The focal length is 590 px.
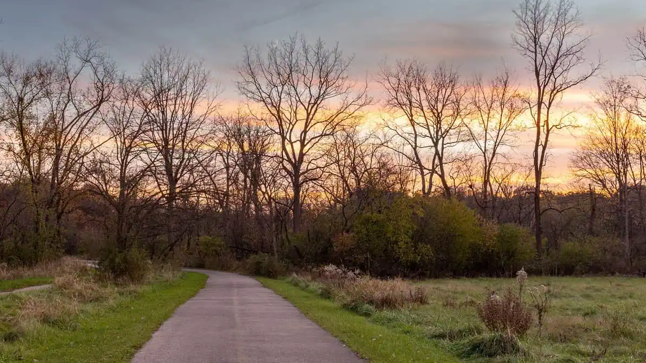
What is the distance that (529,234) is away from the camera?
4804 centimetres

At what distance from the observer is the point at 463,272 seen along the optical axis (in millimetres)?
46483

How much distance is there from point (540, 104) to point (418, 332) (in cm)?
3993

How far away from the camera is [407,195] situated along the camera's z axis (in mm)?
44329

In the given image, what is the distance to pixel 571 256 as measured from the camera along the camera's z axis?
4692cm

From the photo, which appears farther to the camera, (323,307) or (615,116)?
(615,116)

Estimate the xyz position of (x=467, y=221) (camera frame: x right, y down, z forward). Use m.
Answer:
(10.24, 2.94, 44.00)

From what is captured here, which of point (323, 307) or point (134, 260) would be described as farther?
point (134, 260)

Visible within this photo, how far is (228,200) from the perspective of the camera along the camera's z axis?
172 ft

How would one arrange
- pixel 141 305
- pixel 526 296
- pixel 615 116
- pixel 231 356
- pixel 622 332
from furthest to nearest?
pixel 615 116 → pixel 526 296 → pixel 141 305 → pixel 622 332 → pixel 231 356

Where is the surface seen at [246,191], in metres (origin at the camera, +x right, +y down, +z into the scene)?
(-8.08, 1.02, 61.57)

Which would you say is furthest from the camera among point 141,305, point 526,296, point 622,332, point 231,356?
point 526,296

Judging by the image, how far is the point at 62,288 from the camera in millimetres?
20677

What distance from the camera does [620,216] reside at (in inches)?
2344

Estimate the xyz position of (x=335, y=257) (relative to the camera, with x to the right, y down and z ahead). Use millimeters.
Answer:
(868, 5756, 45146)

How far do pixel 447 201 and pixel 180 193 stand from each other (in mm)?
20278

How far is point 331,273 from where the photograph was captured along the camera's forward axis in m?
30.1

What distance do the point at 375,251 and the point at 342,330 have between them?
27575 millimetres

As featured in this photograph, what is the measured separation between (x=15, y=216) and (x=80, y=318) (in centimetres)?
2475

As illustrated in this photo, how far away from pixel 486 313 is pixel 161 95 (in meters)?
39.1

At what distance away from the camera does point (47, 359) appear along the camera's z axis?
9.57 m

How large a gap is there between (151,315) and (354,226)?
27.3 meters
